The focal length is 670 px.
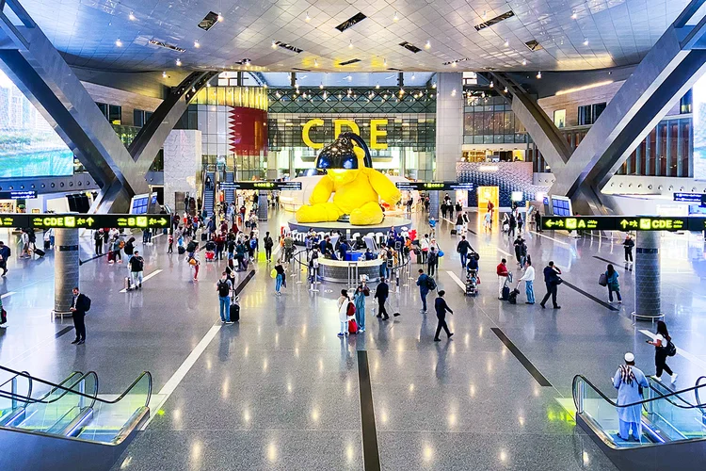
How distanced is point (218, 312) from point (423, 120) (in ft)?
218

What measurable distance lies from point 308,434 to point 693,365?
6.96 m

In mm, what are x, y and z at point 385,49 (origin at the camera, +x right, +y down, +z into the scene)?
(1576, -9024, 32375)

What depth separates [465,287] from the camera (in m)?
18.7

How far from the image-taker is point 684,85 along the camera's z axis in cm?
2409

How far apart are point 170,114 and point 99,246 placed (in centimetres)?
1514

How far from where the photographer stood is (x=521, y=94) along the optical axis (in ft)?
132

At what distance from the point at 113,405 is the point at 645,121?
24.2 m

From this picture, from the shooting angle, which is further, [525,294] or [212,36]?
[212,36]

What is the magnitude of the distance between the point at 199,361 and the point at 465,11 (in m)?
18.7

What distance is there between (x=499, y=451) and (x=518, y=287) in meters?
10.7

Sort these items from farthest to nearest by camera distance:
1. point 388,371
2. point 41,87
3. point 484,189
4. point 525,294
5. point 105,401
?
1. point 484,189
2. point 41,87
3. point 525,294
4. point 388,371
5. point 105,401

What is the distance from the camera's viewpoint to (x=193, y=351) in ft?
39.9

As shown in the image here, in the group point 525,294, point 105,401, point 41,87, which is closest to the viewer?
point 105,401

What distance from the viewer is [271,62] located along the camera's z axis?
36.1m

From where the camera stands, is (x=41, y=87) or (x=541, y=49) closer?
(x=41, y=87)

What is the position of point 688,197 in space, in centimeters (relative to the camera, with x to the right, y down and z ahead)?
(1483, -169, 2948)

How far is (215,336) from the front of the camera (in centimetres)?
1334

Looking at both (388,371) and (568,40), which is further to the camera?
(568,40)

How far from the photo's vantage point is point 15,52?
71.5ft

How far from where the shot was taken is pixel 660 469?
685cm

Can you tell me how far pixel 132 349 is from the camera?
12.3 meters

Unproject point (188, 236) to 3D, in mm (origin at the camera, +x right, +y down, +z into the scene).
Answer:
(-7611, 65, 30906)
